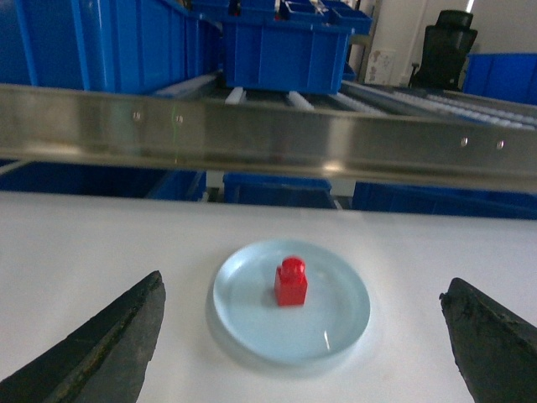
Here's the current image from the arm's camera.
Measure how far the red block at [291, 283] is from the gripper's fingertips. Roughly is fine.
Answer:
Around 28 cm to the red block at [291, 283].
